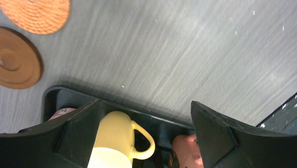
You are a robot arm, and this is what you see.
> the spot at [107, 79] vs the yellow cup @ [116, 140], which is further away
The spot at [107, 79] is the more distant one.
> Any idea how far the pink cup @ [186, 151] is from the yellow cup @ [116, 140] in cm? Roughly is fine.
Around 13 centimeters, point to point.
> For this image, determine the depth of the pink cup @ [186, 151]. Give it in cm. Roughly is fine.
Close to 28 centimeters.
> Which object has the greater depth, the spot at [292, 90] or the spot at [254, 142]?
Farther: the spot at [292, 90]
